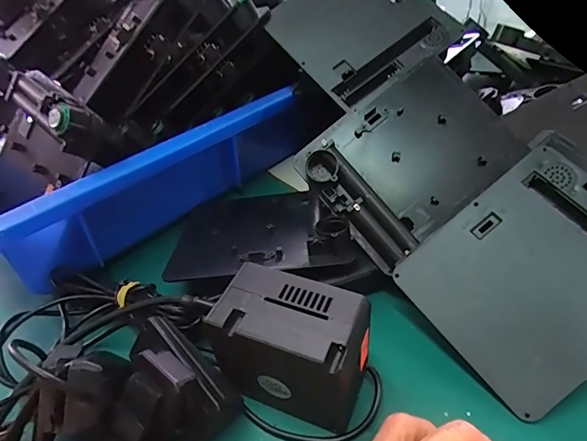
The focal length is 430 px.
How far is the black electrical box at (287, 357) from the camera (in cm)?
23.3
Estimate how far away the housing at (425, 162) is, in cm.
30.0
